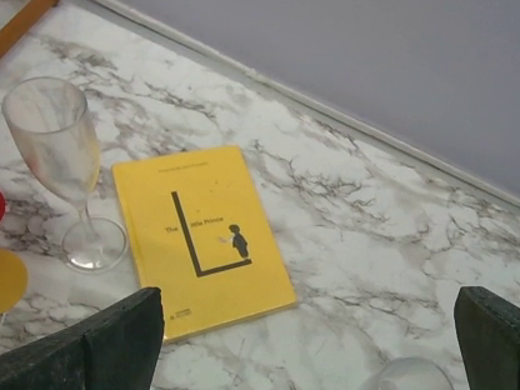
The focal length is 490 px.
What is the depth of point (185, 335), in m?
0.484
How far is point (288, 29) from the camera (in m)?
0.635
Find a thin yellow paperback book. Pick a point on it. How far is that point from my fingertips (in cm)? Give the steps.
Where the fingertips would meet: at (309, 295), depth ≈ 14.9 cm
Thin yellow paperback book: at (200, 239), depth ≈ 53.4 cm
Forward = object depth - fingertip depth = 53.4 - 14.9 = 38.5 cm
Right of the fingertips ≈ -13.6 cm
Down from the fingertips ≈ -1.3 cm
Total distance = sqrt(forward^2 + right^2 + down^2) = sqrt(38.5^2 + (-13.6)^2 + (-1.3)^2) = 40.9 cm
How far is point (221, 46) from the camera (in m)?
0.696
